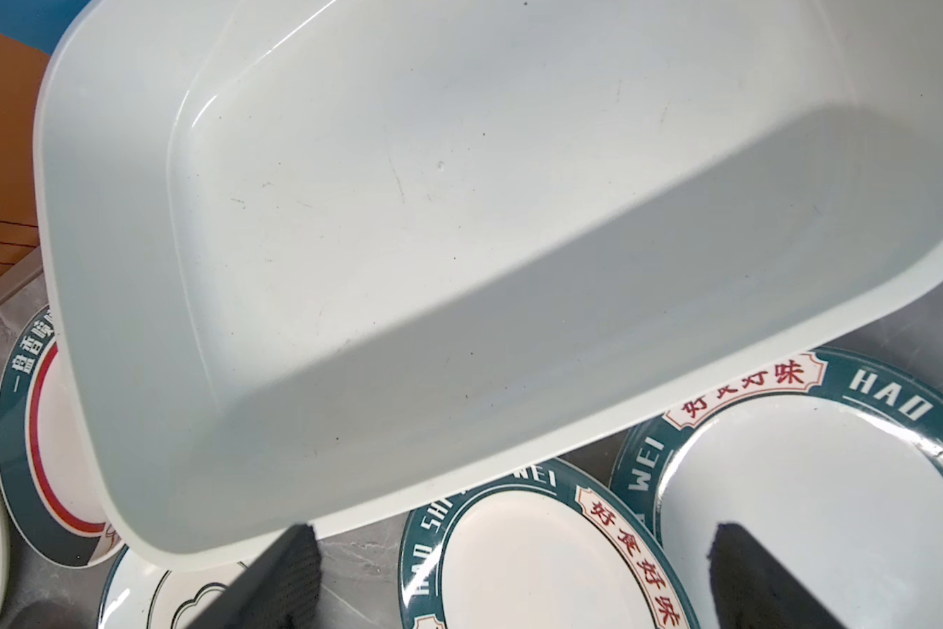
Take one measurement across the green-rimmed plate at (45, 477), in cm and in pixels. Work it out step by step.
Physical span ≈ 18.0 cm
Edges: (11, 354), (77, 567)
Span in the image = sqrt((77 - 11)^2 + (567 - 354)^2) = 223 px
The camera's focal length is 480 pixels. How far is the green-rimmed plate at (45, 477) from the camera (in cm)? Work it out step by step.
Depth = focal length * physical span / span in the image = 480 * 18.0 / 223 = 38.7 cm
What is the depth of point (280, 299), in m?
0.339
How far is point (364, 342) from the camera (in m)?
0.317
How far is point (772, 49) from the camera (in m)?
0.246
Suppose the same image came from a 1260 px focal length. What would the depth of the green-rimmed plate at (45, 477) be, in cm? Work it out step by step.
Depth = focal length * physical span / span in the image = 1260 * 18.0 / 223 = 101.7 cm
